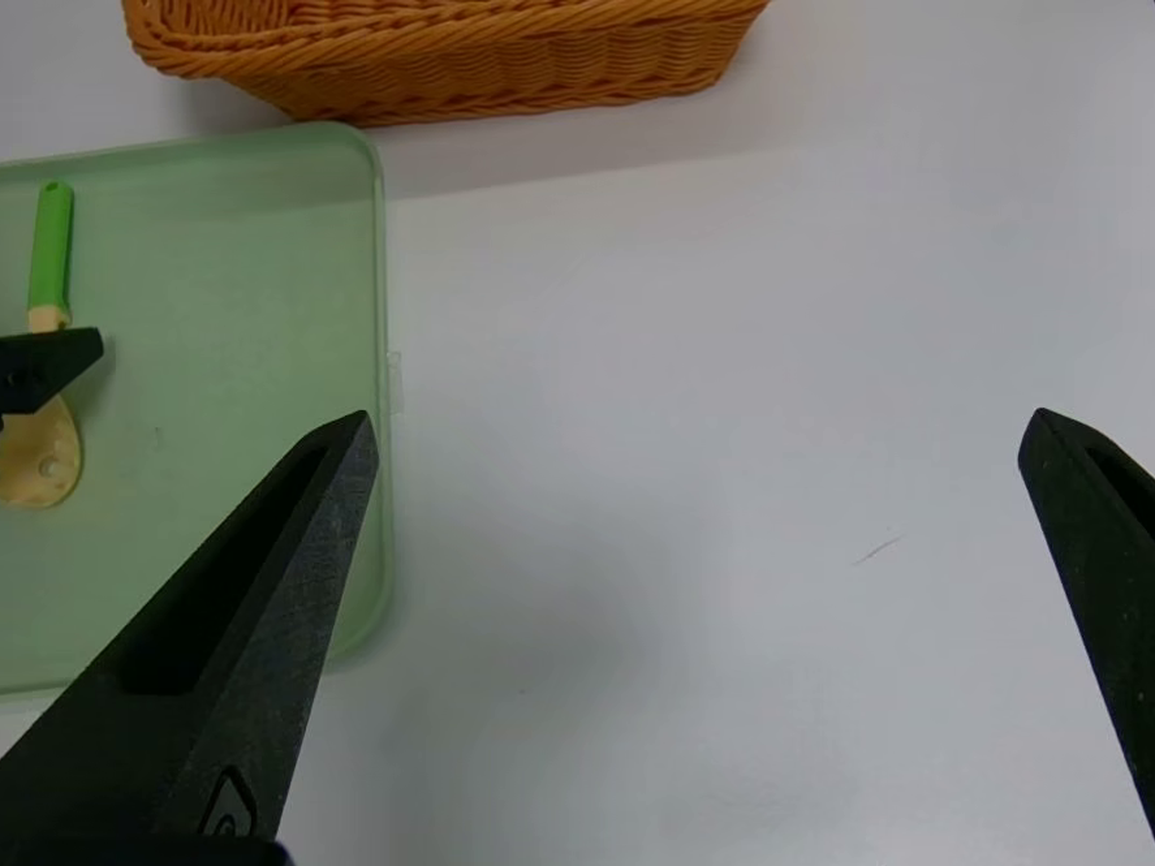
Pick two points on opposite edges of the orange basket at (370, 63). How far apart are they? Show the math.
Physical size: about 25.5 cm
Edge pixels: (149, 62), (728, 62)
Size in pixels = 728 - 149 = 579 px
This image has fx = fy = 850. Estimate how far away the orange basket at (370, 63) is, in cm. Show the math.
Depth = focal length * physical size / size in pixels = 850 * 25.5 / 579 = 37.4 cm
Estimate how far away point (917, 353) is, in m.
0.38
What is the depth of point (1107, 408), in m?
0.36
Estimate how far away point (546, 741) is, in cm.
32.9
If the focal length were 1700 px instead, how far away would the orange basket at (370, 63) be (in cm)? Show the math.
Depth = focal length * physical size / size in pixels = 1700 * 25.5 / 579 = 74.9 cm
